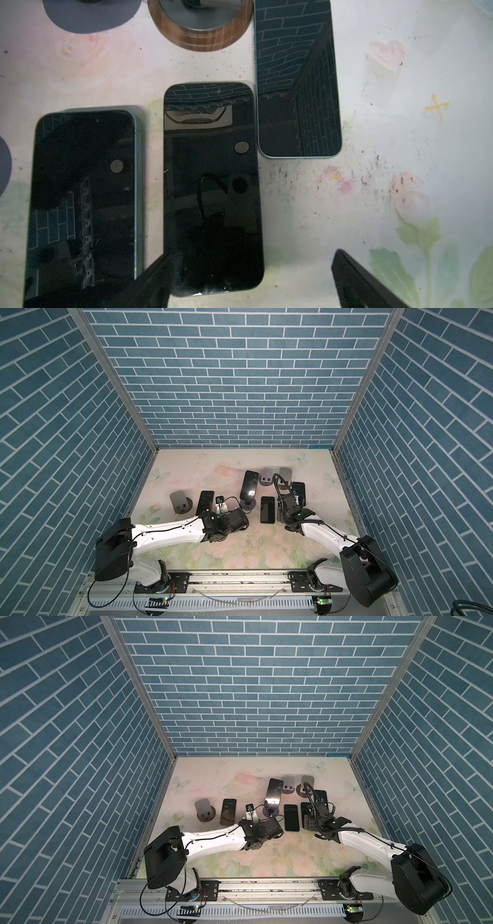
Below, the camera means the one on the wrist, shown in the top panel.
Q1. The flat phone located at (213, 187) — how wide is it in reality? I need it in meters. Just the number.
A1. 0.073

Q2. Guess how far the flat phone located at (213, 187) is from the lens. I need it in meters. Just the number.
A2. 0.132

